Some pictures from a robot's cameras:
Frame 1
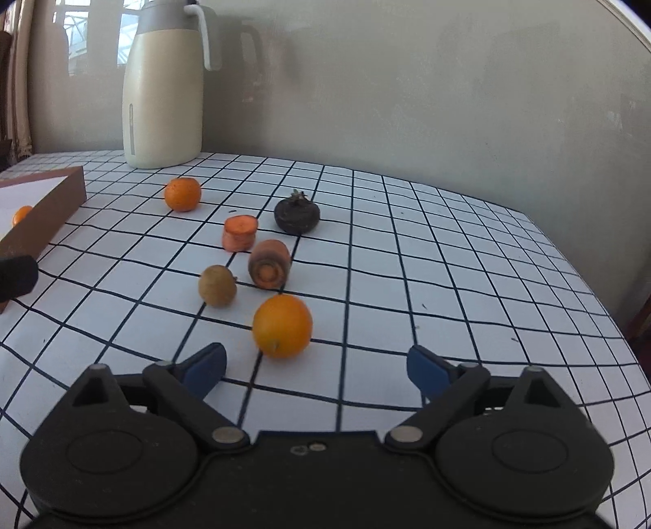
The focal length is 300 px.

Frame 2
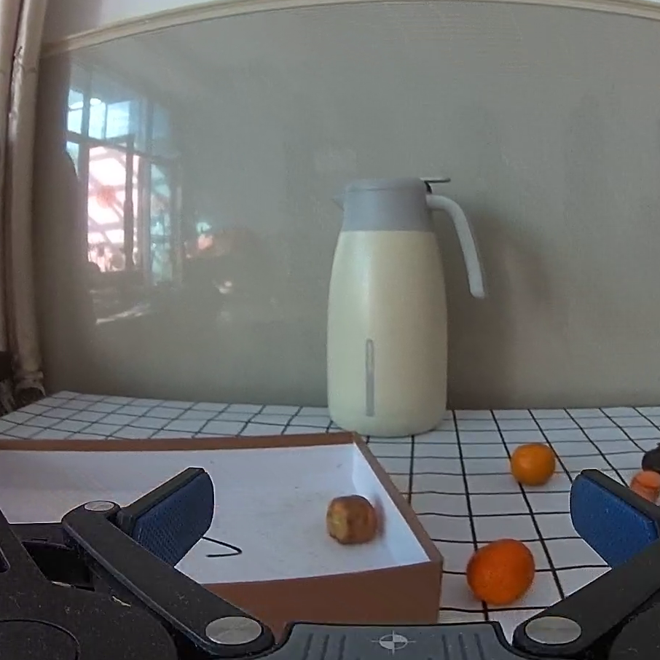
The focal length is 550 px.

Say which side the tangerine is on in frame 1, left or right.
left

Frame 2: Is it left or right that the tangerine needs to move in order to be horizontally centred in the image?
left

